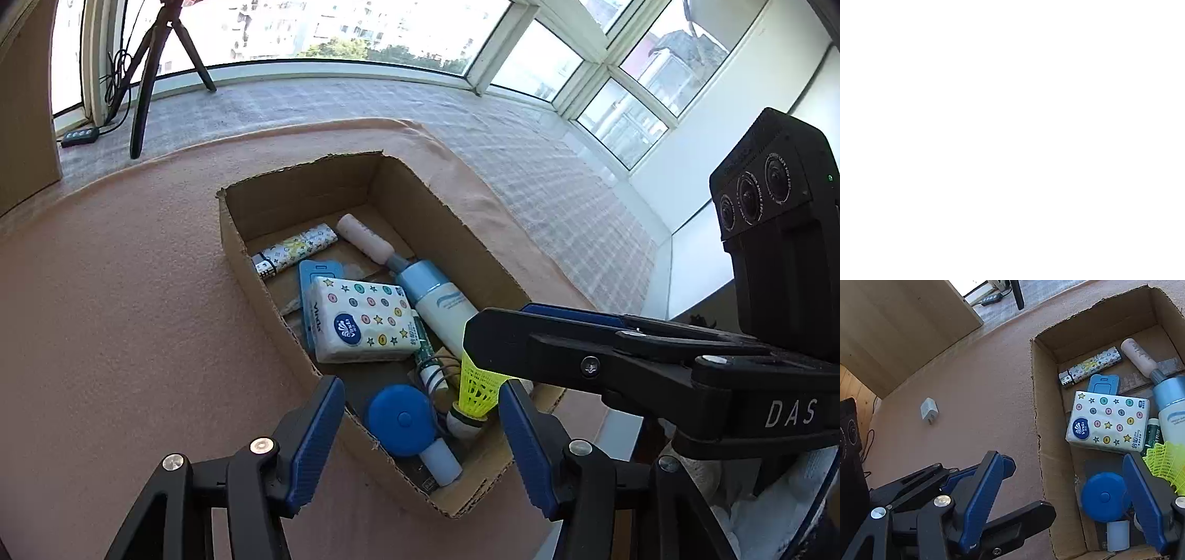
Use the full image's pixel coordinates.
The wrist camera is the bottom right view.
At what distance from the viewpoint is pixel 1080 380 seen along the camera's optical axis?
0.276 meters

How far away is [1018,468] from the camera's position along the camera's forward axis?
0.304 meters

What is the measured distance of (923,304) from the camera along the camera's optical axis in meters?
0.482

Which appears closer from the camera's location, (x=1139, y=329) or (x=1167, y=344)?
(x=1167, y=344)

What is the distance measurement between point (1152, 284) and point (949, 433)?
43.1cm

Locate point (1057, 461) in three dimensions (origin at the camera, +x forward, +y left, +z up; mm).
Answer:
(229, -44, -42)

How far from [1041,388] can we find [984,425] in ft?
0.488

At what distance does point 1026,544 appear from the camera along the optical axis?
0.840 ft

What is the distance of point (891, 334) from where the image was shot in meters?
0.564

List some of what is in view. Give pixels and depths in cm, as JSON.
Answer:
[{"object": "light blue flat case", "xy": [1103, 385], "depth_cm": 25.2}, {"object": "white charger plug", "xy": [929, 411], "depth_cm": 46.7}, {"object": "pale blue cap", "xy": [1175, 391], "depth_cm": 17.7}, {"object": "patterned white stick", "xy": [1092, 369], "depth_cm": 26.3}, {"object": "small white cylinder", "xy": [1118, 535], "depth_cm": 18.0}, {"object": "round blue tape-like disc", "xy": [1104, 495], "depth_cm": 19.9}]

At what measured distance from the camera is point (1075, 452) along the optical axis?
25.4cm

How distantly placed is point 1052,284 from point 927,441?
416 mm

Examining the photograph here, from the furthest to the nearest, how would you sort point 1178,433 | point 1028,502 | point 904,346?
point 904,346 > point 1028,502 > point 1178,433

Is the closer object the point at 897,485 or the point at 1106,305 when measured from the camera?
the point at 897,485

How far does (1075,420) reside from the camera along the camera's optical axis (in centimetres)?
22.0

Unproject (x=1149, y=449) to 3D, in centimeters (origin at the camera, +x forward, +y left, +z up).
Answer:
(16.7, -11.0, -2.7)

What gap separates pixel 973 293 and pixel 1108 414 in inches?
22.54

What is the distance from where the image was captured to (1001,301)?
1.692 ft
